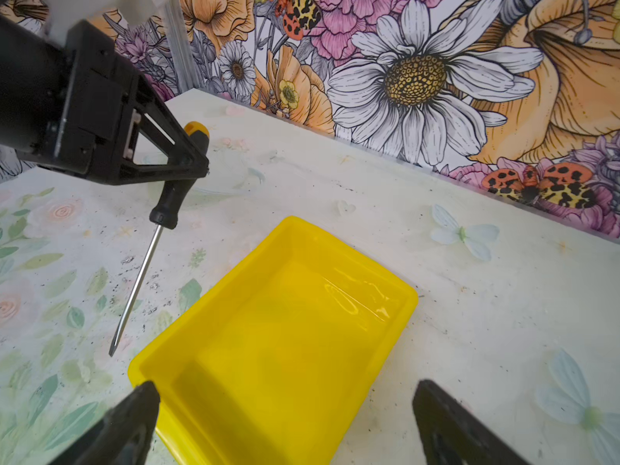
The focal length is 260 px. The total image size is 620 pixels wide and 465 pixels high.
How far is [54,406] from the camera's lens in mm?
249

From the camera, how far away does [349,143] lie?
636 millimetres

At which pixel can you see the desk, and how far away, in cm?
(486, 322), 35.1 cm

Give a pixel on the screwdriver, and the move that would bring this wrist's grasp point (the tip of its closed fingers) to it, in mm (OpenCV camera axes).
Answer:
(168, 204), offset (-105, -76, 108)

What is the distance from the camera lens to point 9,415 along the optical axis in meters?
0.240

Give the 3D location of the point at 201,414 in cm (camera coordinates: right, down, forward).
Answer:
(-11.3, 17.6, 25.2)

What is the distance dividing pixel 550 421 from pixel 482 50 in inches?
18.19

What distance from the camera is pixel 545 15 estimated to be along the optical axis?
1.249 ft

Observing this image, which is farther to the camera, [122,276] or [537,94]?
[537,94]

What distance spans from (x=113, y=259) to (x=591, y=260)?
721 mm

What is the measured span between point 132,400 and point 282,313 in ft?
0.872

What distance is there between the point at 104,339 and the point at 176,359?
12.4 centimetres

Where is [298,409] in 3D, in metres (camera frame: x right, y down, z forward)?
(-0.013, 0.176, 0.267)

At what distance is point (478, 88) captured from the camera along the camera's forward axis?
0.458 metres

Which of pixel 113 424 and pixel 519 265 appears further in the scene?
pixel 519 265

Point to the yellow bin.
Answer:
(284,342)

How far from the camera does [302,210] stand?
0.458 metres

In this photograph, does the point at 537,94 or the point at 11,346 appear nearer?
the point at 11,346

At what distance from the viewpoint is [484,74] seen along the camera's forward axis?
44.3 centimetres

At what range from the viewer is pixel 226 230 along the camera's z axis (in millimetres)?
420
